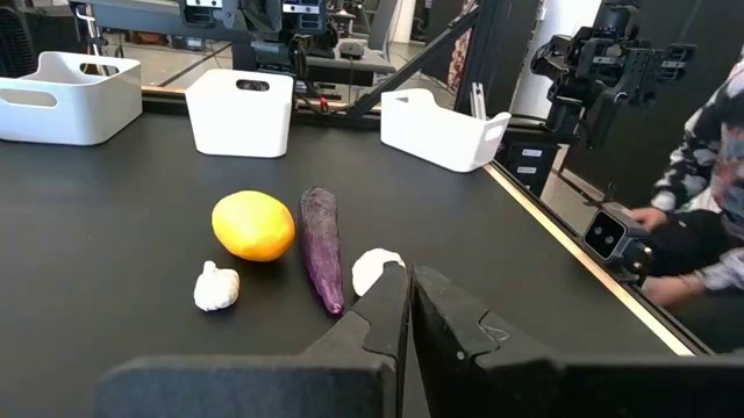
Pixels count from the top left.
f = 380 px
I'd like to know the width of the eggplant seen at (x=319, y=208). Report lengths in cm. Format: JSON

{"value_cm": 3}

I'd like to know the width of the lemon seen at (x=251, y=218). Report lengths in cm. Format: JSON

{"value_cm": 7}

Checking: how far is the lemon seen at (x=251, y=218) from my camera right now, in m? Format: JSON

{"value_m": 0.31}

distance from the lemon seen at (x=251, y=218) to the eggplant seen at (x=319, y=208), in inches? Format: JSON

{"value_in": 3}

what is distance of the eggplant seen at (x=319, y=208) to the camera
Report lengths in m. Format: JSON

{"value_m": 0.36}

